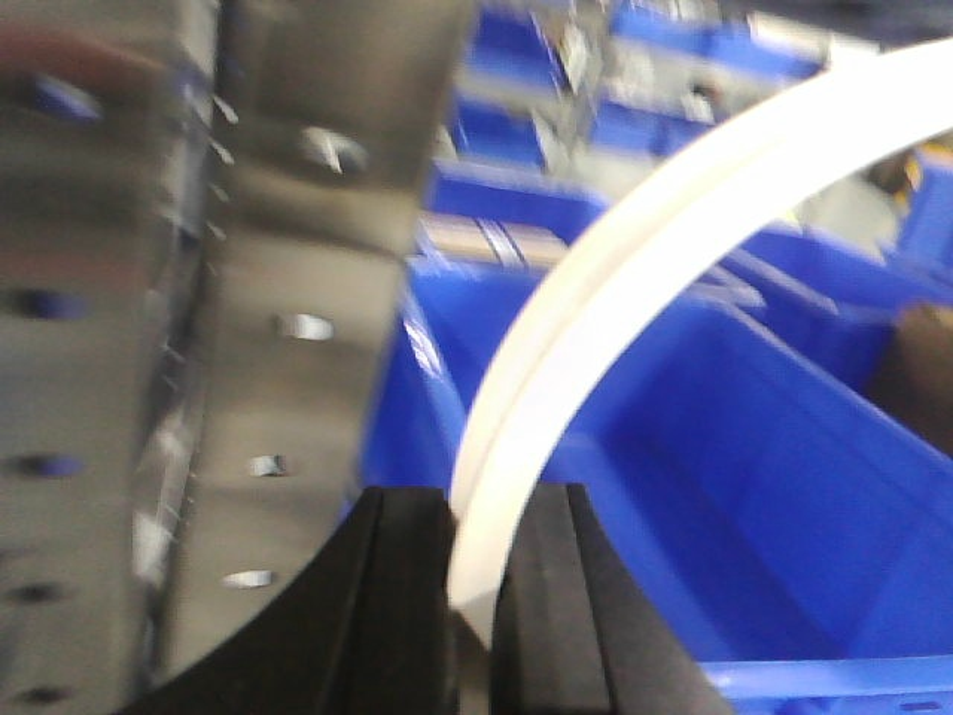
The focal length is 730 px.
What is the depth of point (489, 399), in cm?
10.4
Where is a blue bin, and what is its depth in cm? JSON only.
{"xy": [775, 493], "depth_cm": 57.1}
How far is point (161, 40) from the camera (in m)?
0.155
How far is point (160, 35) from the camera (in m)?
0.154
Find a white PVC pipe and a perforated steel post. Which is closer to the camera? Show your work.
White PVC pipe: pixel (626, 285), depth ~ 9.2 cm
Perforated steel post: pixel (225, 343), depth ~ 20.6 cm
Compare the depths: 9.2 < 20.6
Answer: white PVC pipe
